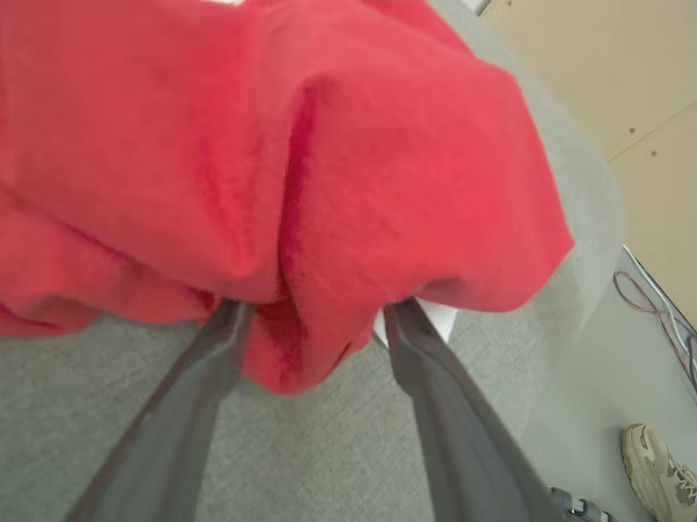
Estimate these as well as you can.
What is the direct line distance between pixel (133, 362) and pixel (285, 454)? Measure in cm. 6
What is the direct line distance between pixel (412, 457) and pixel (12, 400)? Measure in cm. 14
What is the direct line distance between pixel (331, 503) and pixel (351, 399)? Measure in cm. 4
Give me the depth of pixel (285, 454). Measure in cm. 12
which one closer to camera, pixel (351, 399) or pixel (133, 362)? pixel (133, 362)
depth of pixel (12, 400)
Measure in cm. 8
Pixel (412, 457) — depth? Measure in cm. 15
